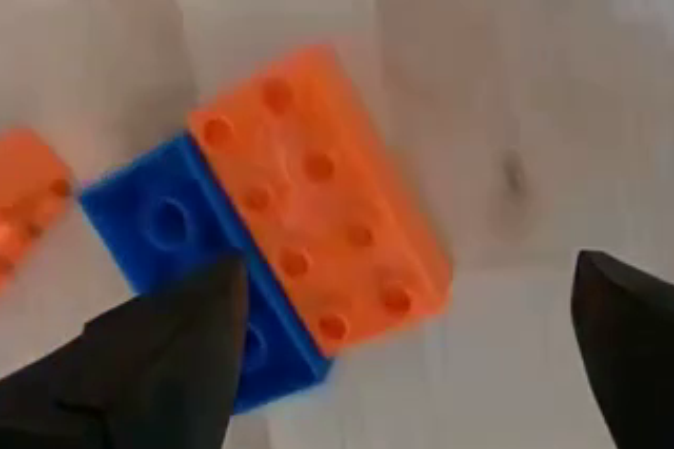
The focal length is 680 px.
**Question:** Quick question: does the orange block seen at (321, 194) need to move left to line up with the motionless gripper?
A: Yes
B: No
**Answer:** B: No

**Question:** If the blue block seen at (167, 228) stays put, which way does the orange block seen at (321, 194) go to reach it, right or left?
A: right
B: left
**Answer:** B: left

